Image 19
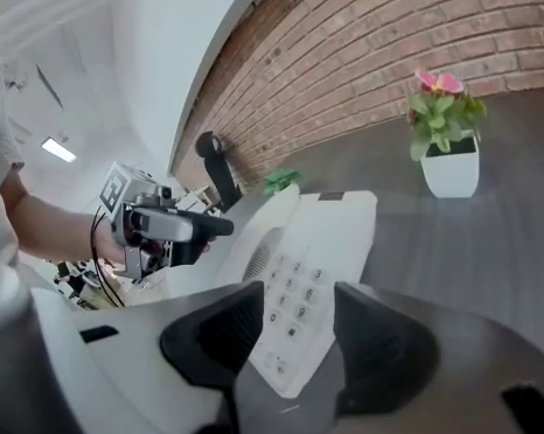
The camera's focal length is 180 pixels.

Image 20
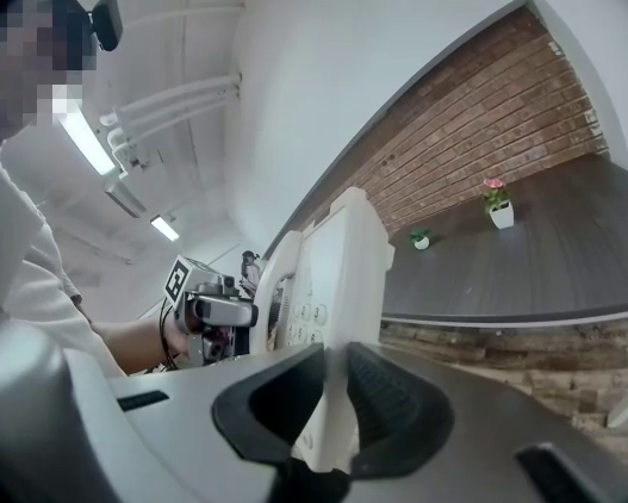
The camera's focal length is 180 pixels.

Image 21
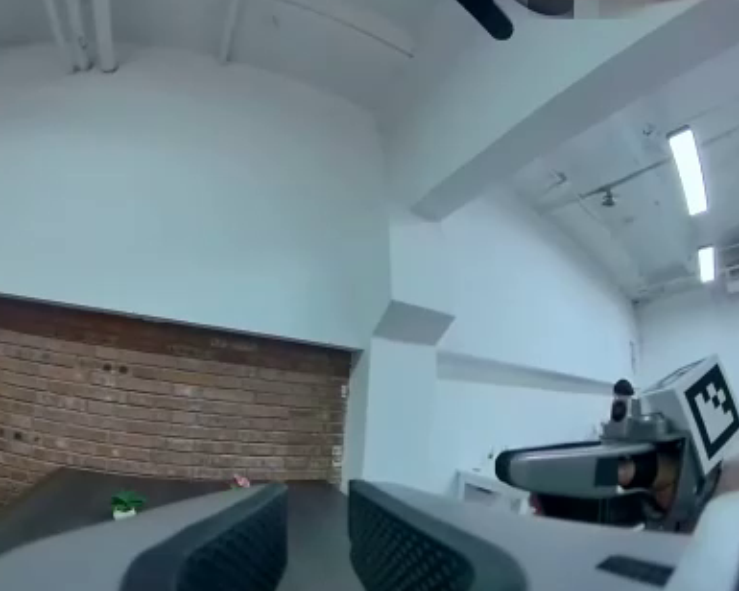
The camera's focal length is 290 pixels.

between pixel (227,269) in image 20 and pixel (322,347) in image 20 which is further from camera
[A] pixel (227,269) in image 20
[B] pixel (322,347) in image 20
[A] pixel (227,269) in image 20
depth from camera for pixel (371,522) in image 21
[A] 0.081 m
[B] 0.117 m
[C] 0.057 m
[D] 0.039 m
[A] 0.081 m
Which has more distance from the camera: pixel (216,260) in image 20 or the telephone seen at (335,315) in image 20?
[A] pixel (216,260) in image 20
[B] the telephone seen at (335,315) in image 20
[A] pixel (216,260) in image 20
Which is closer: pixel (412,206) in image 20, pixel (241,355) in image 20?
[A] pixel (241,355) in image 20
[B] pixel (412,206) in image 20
[A] pixel (241,355) in image 20
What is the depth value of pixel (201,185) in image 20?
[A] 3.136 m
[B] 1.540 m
[A] 3.136 m
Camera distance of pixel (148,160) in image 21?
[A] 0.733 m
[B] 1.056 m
[B] 1.056 m
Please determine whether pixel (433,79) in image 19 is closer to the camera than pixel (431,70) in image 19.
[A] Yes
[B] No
[A] Yes
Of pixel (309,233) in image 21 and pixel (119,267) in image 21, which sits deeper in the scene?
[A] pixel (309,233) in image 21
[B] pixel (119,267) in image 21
[A] pixel (309,233) in image 21
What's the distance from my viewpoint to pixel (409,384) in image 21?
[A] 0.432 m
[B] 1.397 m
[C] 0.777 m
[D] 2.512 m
[B] 1.397 m
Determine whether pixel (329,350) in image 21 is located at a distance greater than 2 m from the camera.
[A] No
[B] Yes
[A] No
